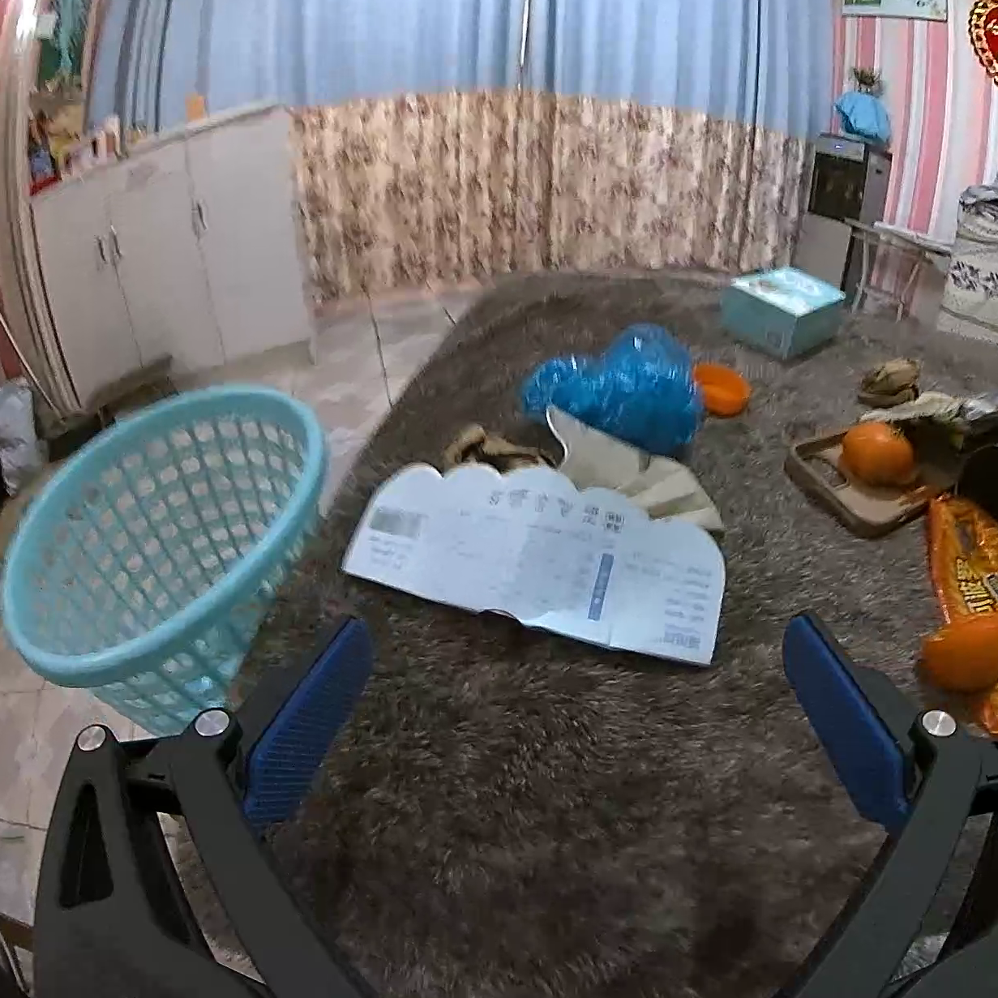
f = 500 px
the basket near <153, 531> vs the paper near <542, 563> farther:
basket
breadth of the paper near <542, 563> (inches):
2
